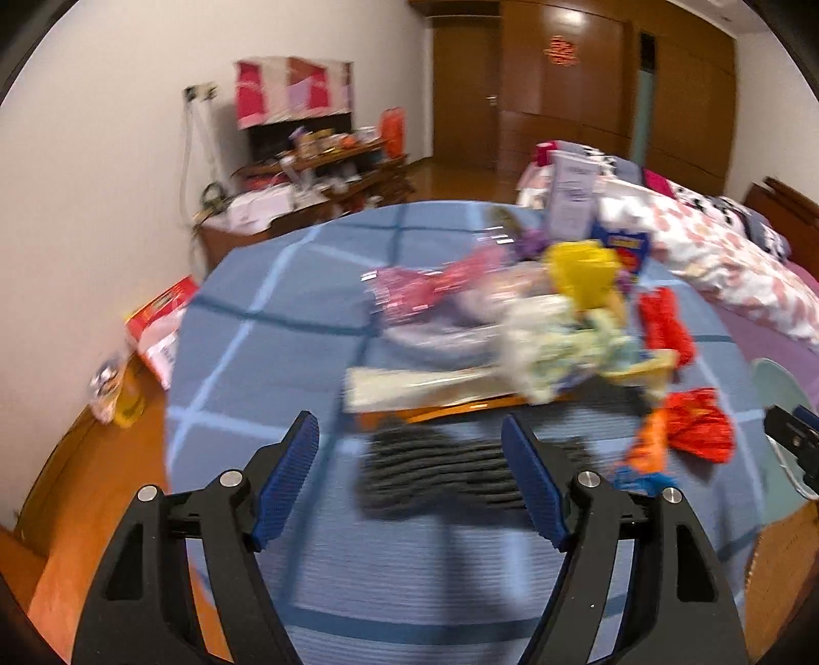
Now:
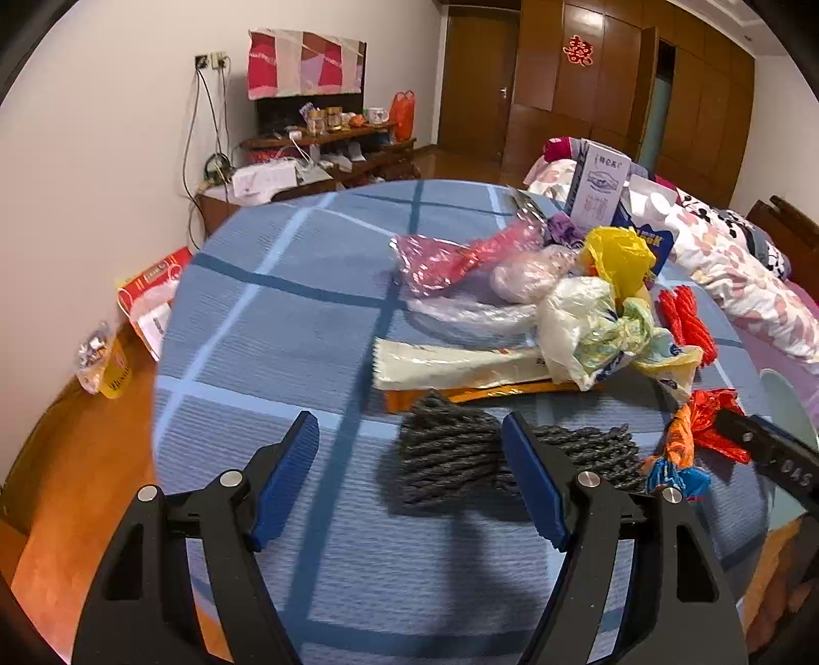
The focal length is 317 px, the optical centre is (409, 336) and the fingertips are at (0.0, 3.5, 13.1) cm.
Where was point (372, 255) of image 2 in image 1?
[352, 287]
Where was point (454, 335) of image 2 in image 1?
[425, 358]
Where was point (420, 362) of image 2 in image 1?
[385, 387]
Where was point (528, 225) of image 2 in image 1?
[497, 245]
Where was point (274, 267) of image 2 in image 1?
[265, 304]
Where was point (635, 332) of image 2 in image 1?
[596, 344]
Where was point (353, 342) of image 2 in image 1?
[335, 369]
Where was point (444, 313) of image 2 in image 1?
[416, 338]
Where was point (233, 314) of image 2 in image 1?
[231, 348]
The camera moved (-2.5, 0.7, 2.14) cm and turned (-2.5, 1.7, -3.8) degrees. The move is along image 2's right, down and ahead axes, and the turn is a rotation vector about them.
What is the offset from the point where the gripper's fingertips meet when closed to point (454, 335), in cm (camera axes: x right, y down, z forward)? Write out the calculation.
In image 1: (425, 358)
Lens distortion: small
With the camera's turn undone = (425, 358) rotated by (2.5, -1.7, 3.8) degrees = (415, 345)
Shift in x = 415 - 454 = -39 px
Pixels from centre = 415 - 409 = 6 px
Depth = (focal length · move right - pixels from centre · move ahead) / shift = (317 · (-2.5) - 6 · 2.14) / (-39) = (-792.5 - 12.84) / (-39) = -805.34 / (-39) = 20.6 cm
Right of the camera = (x - centre x) · depth / focal length = (454 - 409) · 20.6 / 317 = 2.9 cm
Down from the camera = (y - centre y) · depth / focal length = (335 - 336) · 20.6 / 317 = -0.1 cm
Offset = (right, down, depth) - fingertips = (2.9, -0.1, 20.6) - (0.0, 3.5, 13.1) = (2.9, -3.6, 7.5) cm
Between the fingers? no
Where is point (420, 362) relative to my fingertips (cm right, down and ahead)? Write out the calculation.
In image 1: (385, 387)
Lens distortion: small
With the camera's turn undone = (385, 387) rotated by (2.5, -1.7, 3.8) degrees = (373, 371)
Shift in x = 373 - 420 = -47 px
Pixels from centre = 373 - 409 = -36 px
Depth = (focal length · move right - pixels from centre · move ahead) / shift = (317 · (-2.5) - (-36) · 2.14) / (-47) = (-792.5 - (-77.04)) / (-47) = -715.46 / (-47) = 15.2 cm
Right of the camera = (x - centre x) · depth / focal length = (420 - 409) · 15.2 / 317 = 0.5 cm
Down from the camera = (y - centre y) · depth / focal length = (362 - 336) · 15.2 / 317 = 1.2 cm
Offset = (right, down, depth) - fingertips = (0.5, 1.2, 15.2) - (0.0, 3.5, 13.1) = (0.5, -2.3, 2.1) cm
Between the fingers? no
